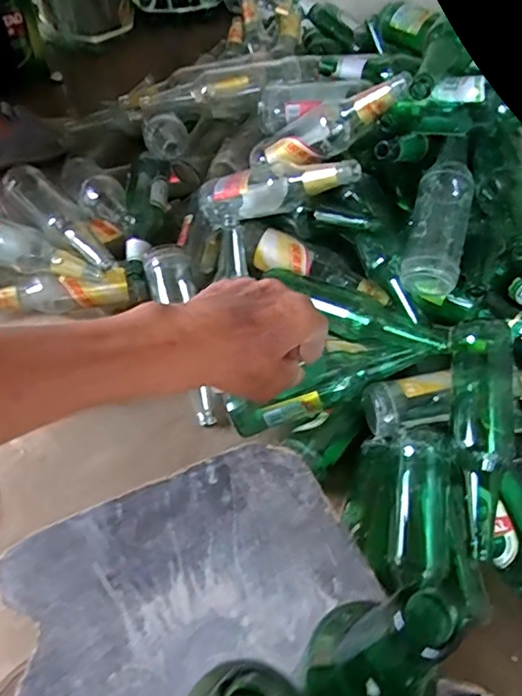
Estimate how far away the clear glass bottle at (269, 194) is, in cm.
75.8
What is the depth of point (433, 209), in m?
0.679
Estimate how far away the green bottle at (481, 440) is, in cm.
61.2
